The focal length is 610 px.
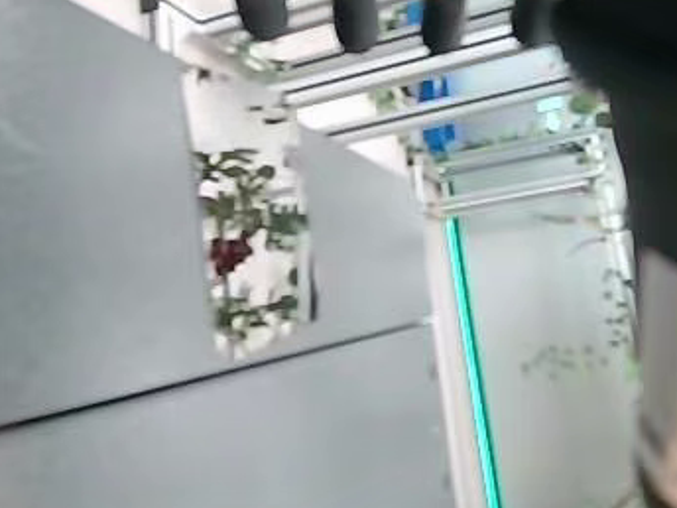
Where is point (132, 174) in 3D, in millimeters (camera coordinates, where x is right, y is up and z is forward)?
(-74, 30, 243)

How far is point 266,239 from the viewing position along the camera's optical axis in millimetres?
320

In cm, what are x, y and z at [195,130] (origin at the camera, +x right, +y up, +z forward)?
(-6.1, 5.5, 28.1)

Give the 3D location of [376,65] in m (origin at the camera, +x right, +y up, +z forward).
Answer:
(0.055, 0.266, 0.858)

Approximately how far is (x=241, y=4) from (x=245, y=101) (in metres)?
0.16

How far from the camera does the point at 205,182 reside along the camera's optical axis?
28.2 centimetres

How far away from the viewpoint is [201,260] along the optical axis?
0.891 ft

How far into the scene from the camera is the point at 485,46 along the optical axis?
2.764 feet

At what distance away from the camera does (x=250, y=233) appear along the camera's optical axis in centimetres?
30.8

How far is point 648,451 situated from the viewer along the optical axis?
100mm

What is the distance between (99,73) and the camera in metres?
0.23

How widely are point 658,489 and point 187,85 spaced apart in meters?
0.24

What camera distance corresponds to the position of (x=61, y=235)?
20.9 centimetres

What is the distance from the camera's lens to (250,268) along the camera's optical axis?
0.30m
